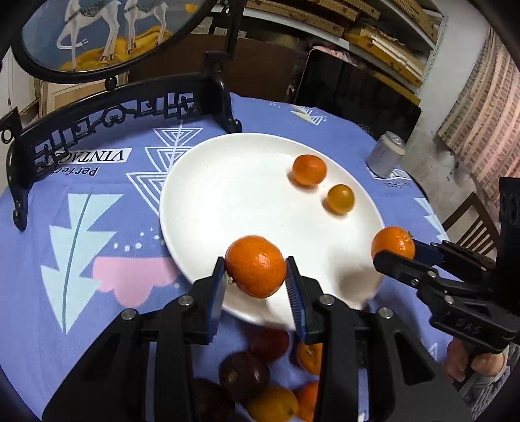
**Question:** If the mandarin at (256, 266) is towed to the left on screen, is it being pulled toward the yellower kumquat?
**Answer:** no

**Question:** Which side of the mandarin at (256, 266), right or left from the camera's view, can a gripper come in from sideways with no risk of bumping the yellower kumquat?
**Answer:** left

